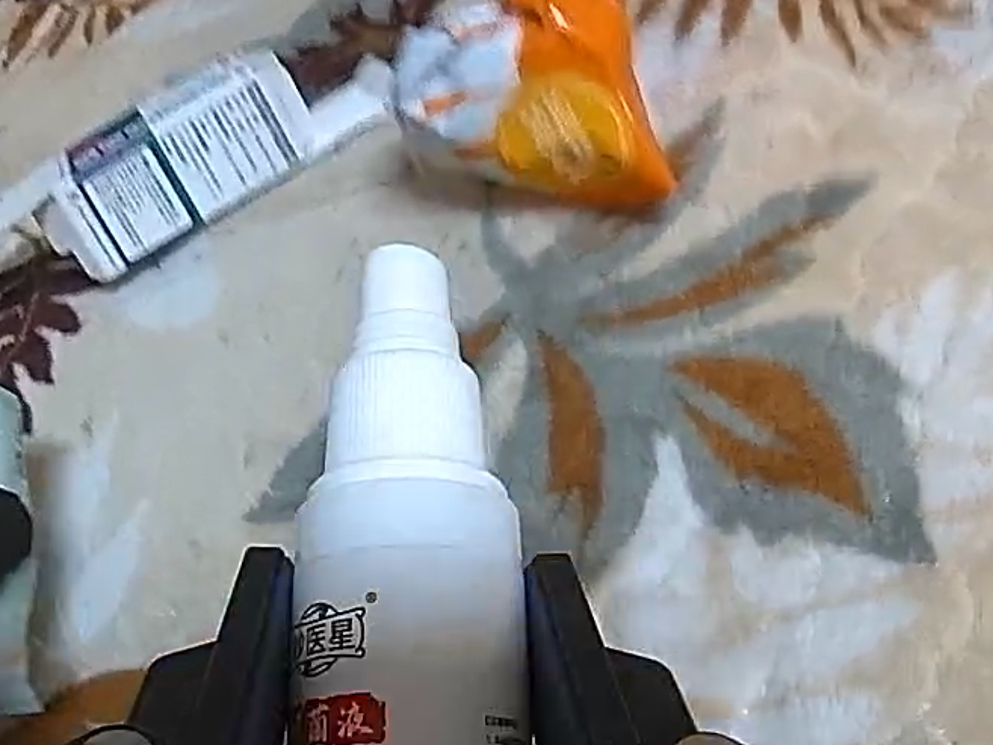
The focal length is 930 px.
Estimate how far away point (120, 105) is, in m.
0.38
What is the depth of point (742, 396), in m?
0.20
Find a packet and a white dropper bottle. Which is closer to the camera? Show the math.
Packet: pixel (520, 86), depth ≈ 21.6 cm
White dropper bottle: pixel (411, 735), depth ≈ 9.6 cm
Depths: 9.6 < 21.6
Answer: white dropper bottle
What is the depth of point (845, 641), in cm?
15.1
